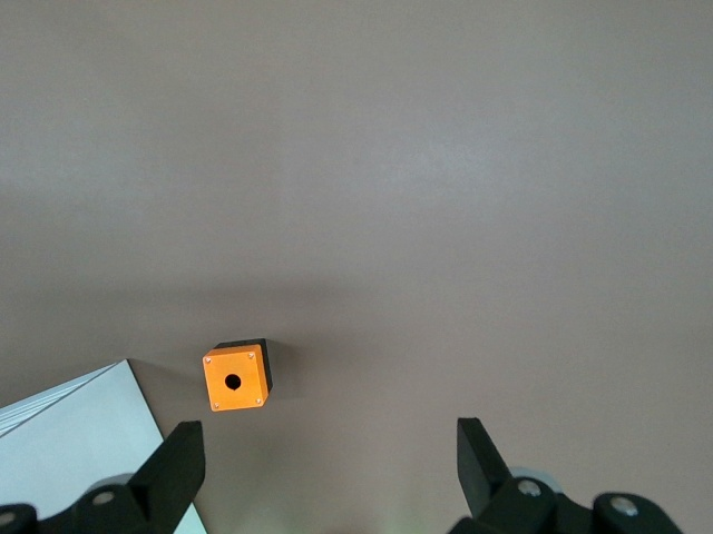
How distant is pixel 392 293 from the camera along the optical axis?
0.619m

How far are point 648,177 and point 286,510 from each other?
72.5cm

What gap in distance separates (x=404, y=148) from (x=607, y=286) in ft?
1.148

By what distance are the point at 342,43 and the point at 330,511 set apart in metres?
0.688

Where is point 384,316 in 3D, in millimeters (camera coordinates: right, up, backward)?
(37, -69, -624)

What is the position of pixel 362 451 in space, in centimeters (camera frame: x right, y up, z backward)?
(0.6, -27.8, -65.4)

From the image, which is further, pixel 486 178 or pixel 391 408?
pixel 391 408

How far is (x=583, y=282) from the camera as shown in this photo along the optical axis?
61.2cm

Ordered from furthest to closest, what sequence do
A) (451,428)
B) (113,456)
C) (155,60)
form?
1. (451,428)
2. (155,60)
3. (113,456)

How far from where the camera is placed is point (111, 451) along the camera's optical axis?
0.538 meters

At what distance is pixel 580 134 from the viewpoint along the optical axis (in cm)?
58.4

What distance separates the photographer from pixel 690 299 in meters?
0.613

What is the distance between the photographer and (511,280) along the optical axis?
24.16 inches

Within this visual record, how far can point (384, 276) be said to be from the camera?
61.5 centimetres

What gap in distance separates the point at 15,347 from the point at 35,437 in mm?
273

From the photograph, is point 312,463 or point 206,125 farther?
point 312,463

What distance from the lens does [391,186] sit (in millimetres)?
598
